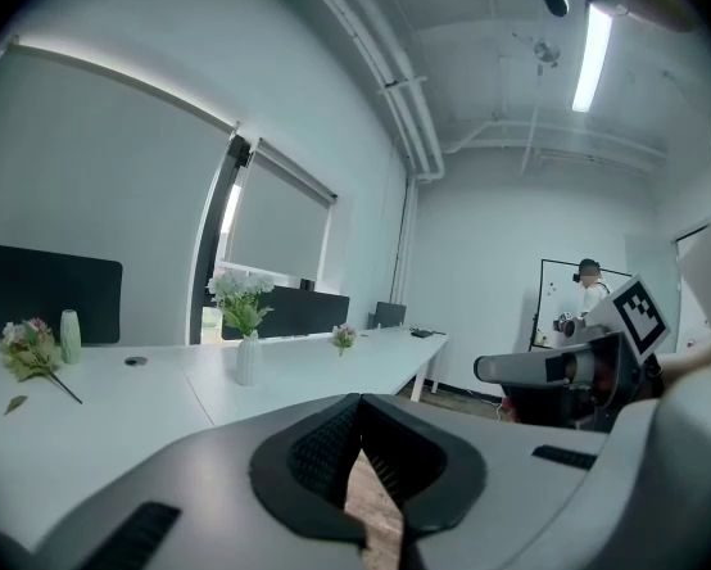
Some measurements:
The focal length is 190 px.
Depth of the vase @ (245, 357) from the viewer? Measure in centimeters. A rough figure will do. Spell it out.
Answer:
Forty-one centimetres
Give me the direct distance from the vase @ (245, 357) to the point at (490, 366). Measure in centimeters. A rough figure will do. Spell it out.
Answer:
Forty-eight centimetres
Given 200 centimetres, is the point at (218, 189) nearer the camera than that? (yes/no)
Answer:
Yes
